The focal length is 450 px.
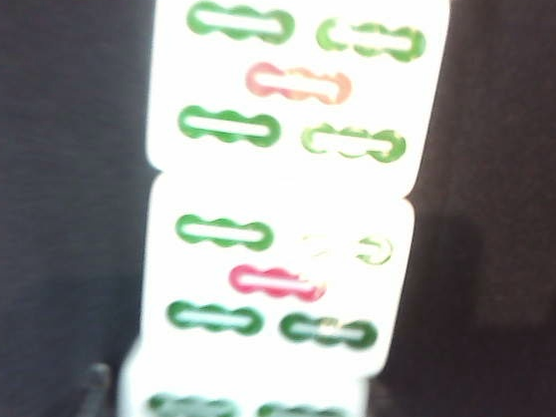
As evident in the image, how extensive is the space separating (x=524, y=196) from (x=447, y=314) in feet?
0.100

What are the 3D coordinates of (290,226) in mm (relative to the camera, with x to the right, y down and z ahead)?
(2, 3, 76)

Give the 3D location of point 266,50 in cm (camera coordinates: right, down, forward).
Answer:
(-0.2, -2.5, 7.1)

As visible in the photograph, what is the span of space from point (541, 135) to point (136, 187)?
8.5 cm

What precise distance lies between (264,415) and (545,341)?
67mm

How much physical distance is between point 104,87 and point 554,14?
9.1 cm

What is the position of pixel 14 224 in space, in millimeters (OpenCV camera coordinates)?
(-57, 4, 98)

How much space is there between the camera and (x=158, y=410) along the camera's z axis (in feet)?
0.275

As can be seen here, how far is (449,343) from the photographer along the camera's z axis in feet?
0.342

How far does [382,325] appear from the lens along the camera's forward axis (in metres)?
0.079

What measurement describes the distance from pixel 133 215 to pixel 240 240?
0.033 m

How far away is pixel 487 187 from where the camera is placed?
0.097 m

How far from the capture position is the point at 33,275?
0.330 ft

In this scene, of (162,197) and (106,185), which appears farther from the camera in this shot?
(106,185)

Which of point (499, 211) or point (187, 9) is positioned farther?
point (499, 211)

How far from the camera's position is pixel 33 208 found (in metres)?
0.097

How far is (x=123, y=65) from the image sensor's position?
9.1 centimetres

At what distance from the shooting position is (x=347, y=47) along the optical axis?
70 millimetres

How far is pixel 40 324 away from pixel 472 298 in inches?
3.85

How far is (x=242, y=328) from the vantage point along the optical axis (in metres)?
0.080
